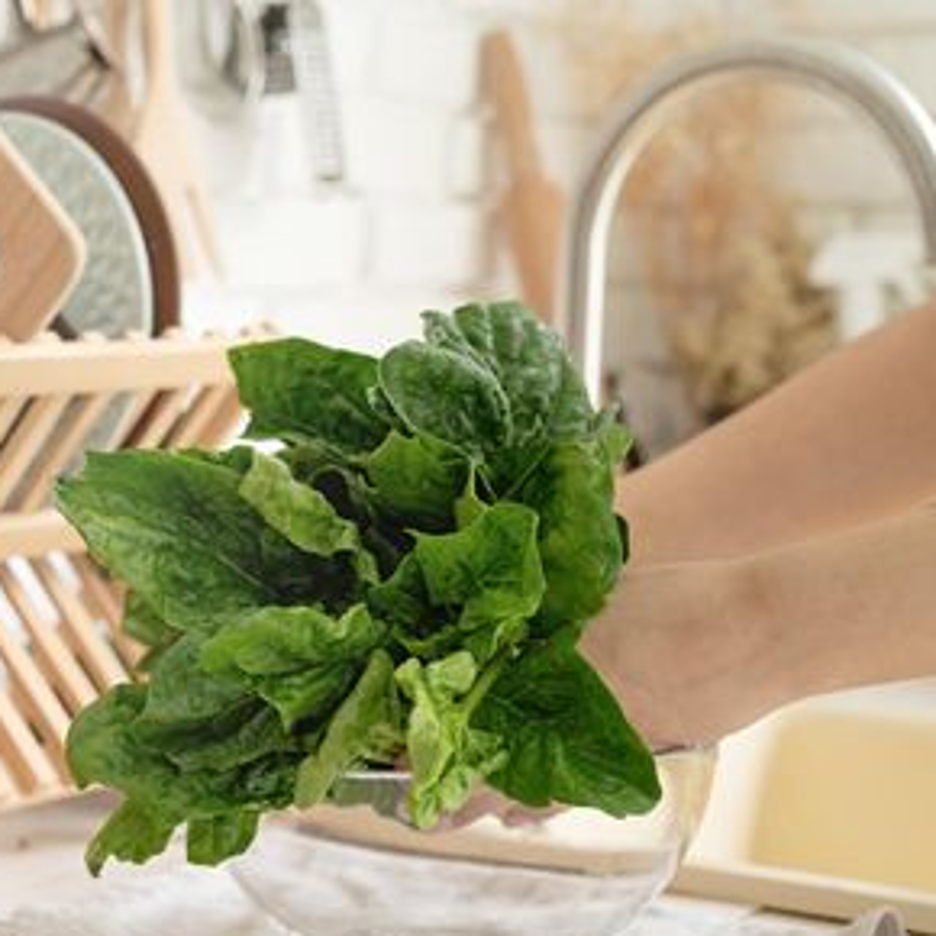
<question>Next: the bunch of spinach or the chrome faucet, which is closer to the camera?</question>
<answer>The bunch of spinach</answer>
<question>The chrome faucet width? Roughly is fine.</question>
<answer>0.2 m</answer>
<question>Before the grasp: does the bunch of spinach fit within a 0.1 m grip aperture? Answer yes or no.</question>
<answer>No</answer>
